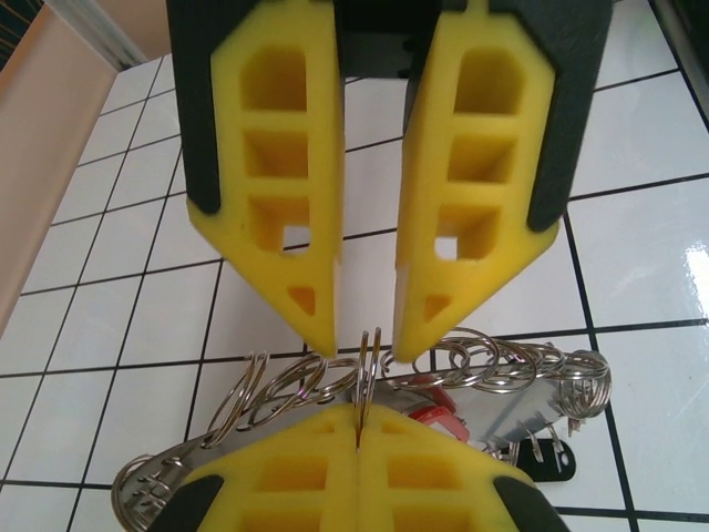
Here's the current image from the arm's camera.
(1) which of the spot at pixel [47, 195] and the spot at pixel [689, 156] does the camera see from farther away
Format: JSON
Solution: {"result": "spot at pixel [47, 195]"}
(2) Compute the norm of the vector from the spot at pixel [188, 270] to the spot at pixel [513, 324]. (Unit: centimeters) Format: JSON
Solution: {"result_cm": 30.6}
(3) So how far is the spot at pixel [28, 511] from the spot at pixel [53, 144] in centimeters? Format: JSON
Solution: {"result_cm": 49.5}
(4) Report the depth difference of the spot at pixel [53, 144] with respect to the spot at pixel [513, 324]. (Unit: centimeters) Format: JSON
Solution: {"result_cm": 34.3}
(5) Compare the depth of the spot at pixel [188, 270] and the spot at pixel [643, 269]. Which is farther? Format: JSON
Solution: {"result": "spot at pixel [188, 270]"}
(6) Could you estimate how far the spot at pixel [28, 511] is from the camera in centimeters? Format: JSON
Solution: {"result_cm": 37.2}
